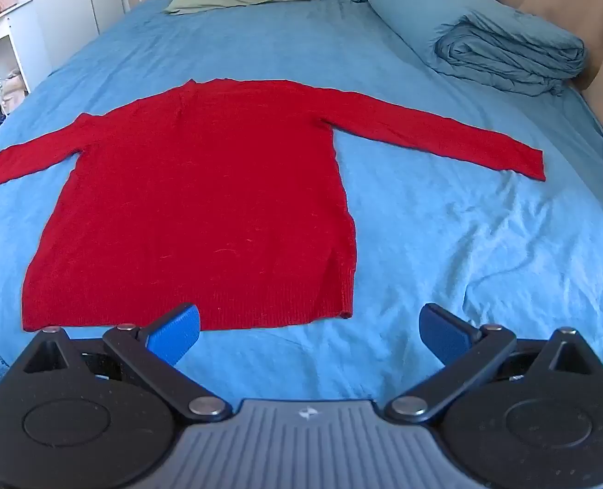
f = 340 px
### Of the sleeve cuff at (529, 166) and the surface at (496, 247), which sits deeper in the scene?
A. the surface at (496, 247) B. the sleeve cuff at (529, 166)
B

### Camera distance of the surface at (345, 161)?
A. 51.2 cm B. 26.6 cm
A

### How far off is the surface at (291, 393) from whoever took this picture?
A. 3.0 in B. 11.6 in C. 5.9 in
B

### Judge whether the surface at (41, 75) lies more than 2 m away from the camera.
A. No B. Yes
A

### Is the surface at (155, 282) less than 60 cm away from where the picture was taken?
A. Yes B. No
A

